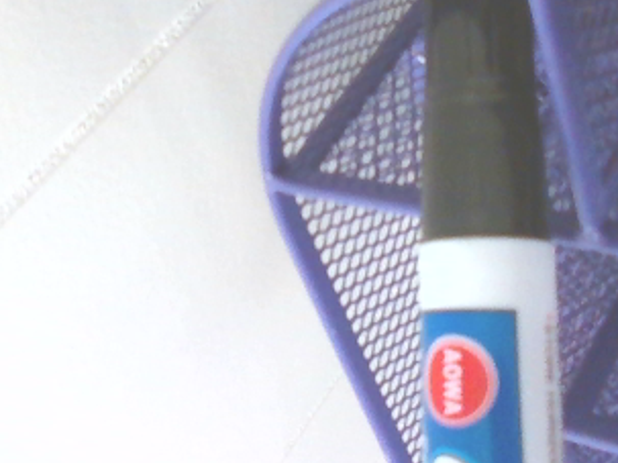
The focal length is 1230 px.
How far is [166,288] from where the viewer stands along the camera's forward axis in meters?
0.299

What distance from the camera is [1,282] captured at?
24.5 centimetres

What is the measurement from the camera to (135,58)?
25.7 centimetres

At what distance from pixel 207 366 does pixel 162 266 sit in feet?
0.155

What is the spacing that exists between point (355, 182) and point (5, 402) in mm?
113

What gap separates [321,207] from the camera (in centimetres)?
20.4

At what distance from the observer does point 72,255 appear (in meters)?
0.262

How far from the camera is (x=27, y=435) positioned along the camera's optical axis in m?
0.271

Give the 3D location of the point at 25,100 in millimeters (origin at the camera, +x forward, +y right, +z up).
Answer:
(232, -54, 25)

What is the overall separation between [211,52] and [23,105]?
0.060 metres

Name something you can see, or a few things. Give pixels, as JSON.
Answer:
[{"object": "marker", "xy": [482, 355]}]

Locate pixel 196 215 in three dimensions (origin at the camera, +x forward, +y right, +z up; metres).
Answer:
(0.299, -0.027, 0.004)

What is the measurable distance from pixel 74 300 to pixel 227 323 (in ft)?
0.231

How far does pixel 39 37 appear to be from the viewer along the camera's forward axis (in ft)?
0.754

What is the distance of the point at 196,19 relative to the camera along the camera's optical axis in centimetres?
27.0
